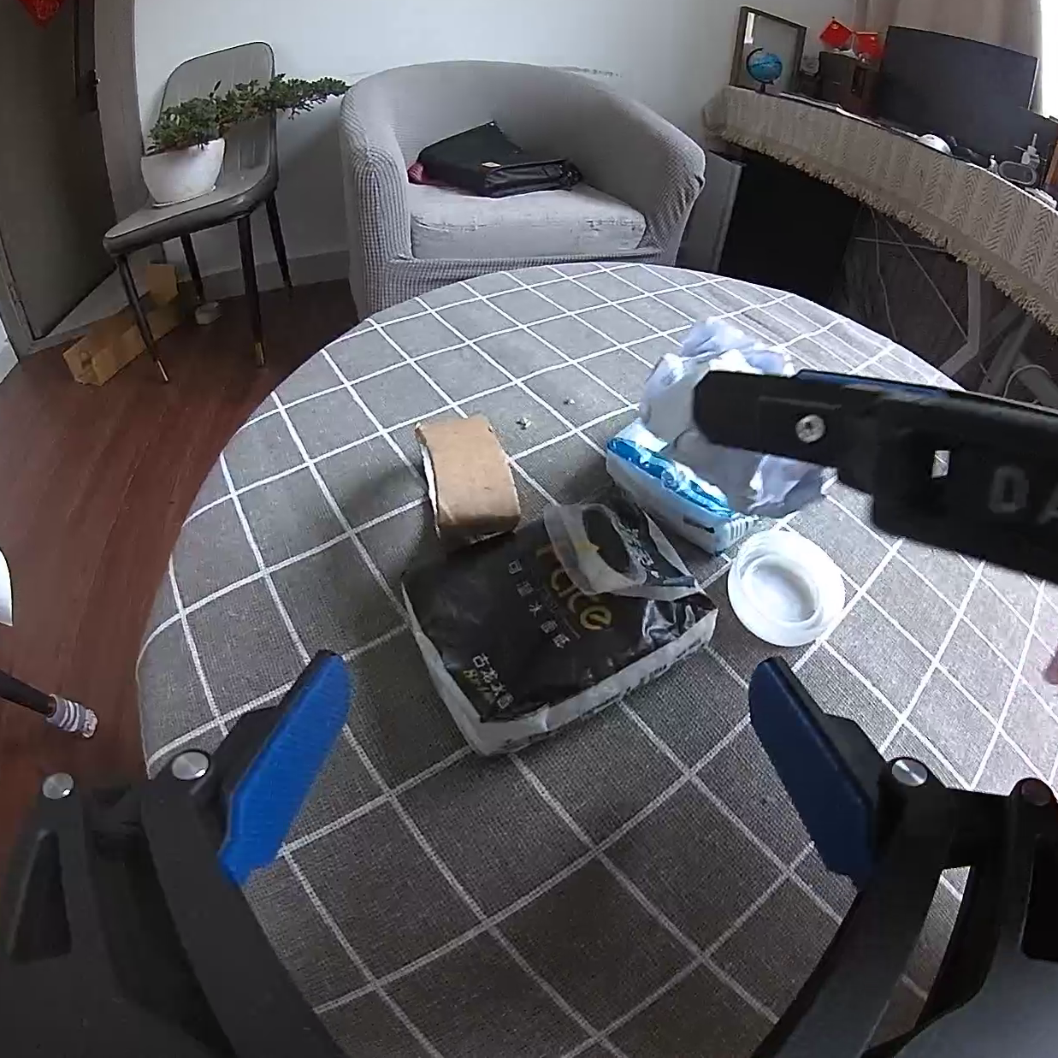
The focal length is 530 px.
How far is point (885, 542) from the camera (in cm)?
18.3
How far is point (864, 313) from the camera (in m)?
1.338
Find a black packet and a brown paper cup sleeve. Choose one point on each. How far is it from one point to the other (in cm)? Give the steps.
Black packet: pixel (558, 621), depth ≈ 12.9 cm
Brown paper cup sleeve: pixel (469, 477), depth ≈ 13.7 cm
Difference in the image plane ≈ 4.3 cm
Depth difference = 13.7 - 12.9 = 0.8 cm
Straight-line distance = √(difference in the image plane² + depth difference²) = √(4.3² + 0.8²) = 4.4 cm
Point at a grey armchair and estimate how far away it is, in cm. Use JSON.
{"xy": [529, 224], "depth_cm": 87.2}
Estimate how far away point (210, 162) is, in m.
0.836
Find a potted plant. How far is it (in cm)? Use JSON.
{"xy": [186, 160], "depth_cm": 77.0}
